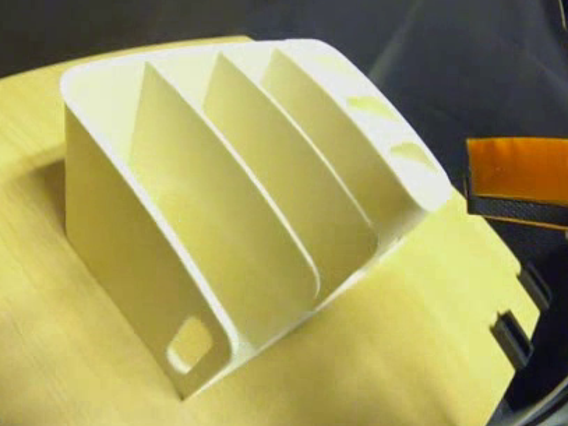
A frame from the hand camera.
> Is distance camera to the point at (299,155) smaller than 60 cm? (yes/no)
yes
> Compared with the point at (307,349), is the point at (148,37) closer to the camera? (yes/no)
no
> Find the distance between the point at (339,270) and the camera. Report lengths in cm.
45.4 cm
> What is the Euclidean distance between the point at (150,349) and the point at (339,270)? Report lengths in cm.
21.0 cm
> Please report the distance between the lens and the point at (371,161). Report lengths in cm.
49.4 cm
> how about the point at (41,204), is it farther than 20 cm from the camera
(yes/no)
yes
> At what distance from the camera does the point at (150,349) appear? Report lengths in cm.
37.8 cm
